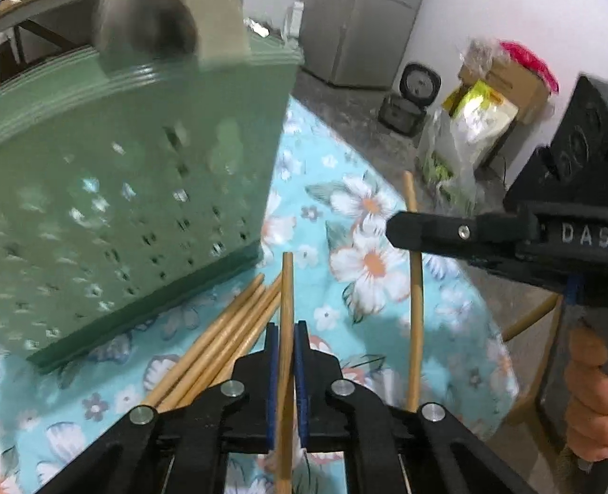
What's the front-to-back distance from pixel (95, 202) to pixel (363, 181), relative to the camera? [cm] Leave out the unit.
17.5
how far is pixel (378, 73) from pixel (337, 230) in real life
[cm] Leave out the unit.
210.3
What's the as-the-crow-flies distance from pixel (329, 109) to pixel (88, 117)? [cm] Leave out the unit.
164.0
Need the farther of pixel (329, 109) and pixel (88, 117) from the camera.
pixel (329, 109)
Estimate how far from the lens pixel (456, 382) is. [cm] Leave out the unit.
16.6
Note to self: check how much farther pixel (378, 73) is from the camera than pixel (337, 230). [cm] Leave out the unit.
159.5
